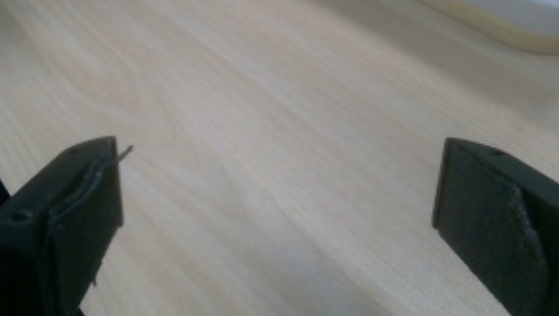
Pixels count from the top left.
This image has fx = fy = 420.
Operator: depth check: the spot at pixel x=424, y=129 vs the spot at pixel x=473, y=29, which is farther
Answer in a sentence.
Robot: I think the spot at pixel x=473, y=29.
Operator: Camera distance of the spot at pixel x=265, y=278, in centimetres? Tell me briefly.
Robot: Depth: 14.2 cm.
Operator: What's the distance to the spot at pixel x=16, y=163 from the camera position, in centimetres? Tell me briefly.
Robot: 16.7 cm or so.
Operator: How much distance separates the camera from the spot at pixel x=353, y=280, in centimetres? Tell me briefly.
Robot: About 14.2 cm from the camera.
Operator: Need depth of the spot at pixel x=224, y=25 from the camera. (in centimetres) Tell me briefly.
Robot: Maybe 20.6 cm.
